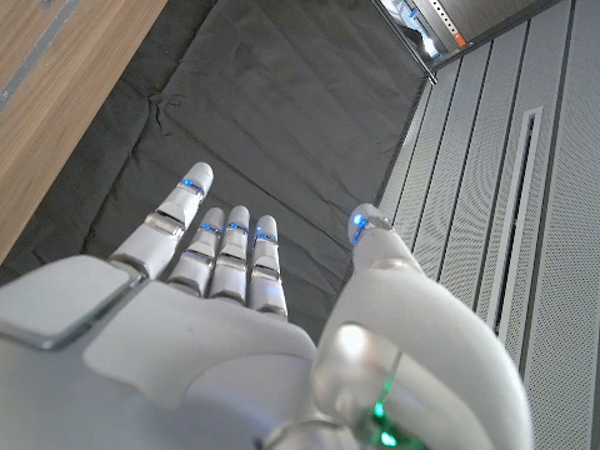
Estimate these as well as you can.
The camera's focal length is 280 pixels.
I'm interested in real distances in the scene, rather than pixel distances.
(1) What's the as-the-crow-flies distance from point (538,243) to point (286,100)?
Solution: About 123.5 centimetres.
(2) Could you figure out which of point (35,250) and point (484,288) is farther away?
Solution: Point (484,288).
(3) how far away is point (576,310) from point (35,250)
Solution: About 165.2 centimetres.
(4) Depth to point (36,219), please.
Solution: About 48.3 centimetres.
(5) depth from camera for point (286,100)
Solution: About 84.2 centimetres.
(6) Of point (576,310) and point (538,243), which has the smaller depth?
Solution: Point (576,310).
